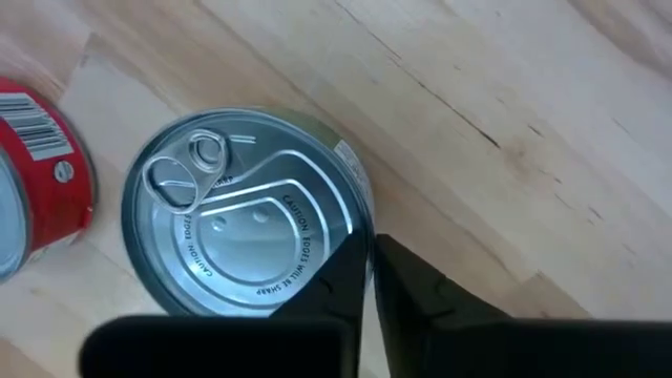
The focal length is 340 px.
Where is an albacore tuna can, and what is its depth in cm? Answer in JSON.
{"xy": [248, 200], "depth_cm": 10.4}
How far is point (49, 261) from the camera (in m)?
0.156
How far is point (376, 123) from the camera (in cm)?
11.7
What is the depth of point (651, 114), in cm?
10.5
